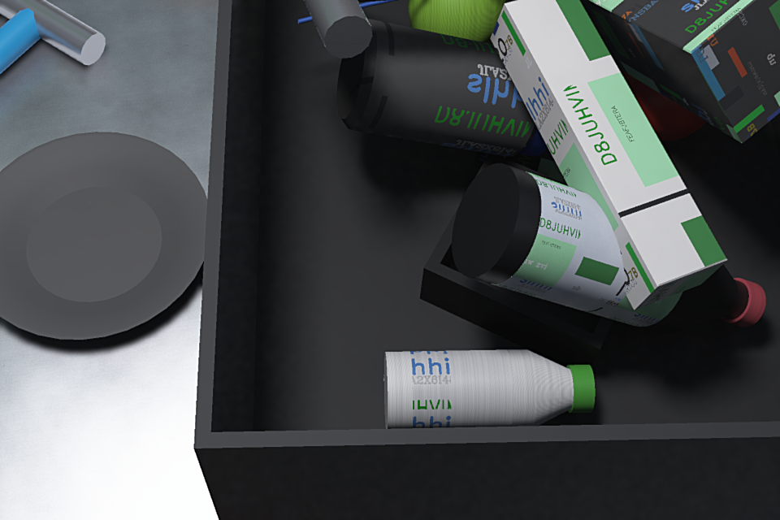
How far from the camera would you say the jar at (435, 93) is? about 0.687 meters
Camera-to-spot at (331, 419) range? about 0.697 meters
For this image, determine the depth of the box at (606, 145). about 0.626 meters
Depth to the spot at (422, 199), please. about 0.782 meters
